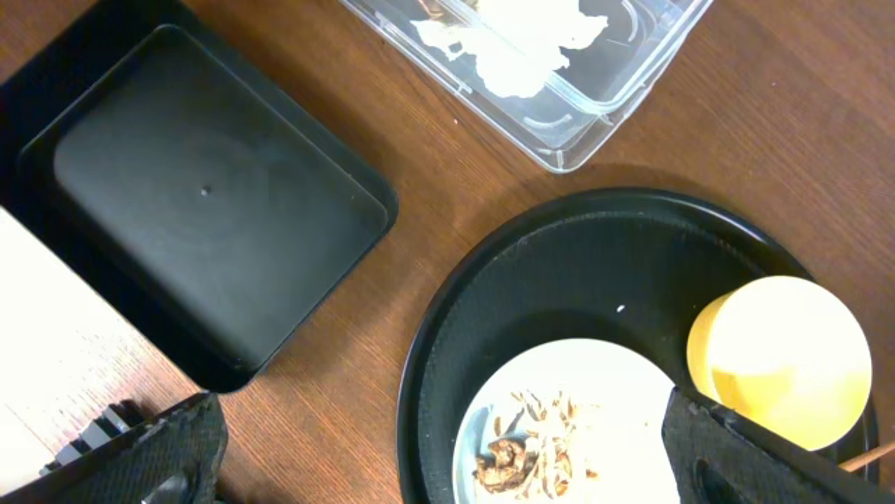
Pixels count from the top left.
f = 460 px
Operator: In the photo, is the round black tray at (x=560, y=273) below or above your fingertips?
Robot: above
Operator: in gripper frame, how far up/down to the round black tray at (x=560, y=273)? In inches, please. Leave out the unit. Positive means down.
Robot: 4.0
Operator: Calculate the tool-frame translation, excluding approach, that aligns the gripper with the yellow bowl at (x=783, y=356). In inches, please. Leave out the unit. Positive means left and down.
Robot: (-10.3, 6.1)
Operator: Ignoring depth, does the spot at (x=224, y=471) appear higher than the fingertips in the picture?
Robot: nope
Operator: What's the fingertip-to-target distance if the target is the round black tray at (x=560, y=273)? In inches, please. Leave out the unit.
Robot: 11.1
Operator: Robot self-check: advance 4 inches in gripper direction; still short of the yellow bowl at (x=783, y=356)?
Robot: yep
